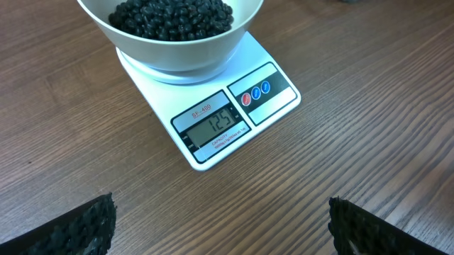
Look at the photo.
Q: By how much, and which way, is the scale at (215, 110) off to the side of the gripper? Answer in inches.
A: left: 0.5
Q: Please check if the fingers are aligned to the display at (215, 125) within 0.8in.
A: No.
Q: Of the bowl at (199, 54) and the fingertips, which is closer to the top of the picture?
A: The bowl at (199, 54).
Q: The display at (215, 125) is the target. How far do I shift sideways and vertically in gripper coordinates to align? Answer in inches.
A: left: 0.5, then down: 1.2
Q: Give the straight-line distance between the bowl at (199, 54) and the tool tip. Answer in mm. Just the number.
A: 135
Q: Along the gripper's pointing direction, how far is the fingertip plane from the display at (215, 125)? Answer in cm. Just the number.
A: 14.7
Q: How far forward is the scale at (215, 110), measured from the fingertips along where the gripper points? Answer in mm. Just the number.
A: 158
